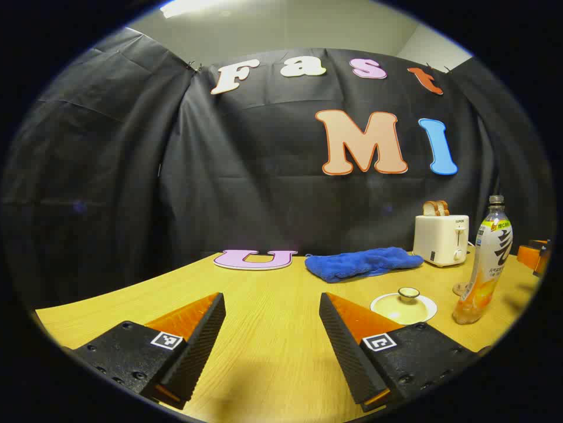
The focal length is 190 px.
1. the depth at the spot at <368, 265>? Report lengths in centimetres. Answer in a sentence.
From where the picture was taken, the spot at <368, 265> is about 46.4 centimeters away.
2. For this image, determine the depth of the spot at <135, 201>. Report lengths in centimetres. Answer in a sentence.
Seen from the camera, the spot at <135, 201> lies at a depth of 67.1 centimeters.
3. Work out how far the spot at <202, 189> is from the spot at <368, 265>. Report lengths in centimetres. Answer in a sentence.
From the spot at <202, 189> to the spot at <368, 265> it is 79.7 centimeters.
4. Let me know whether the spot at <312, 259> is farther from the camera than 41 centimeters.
yes
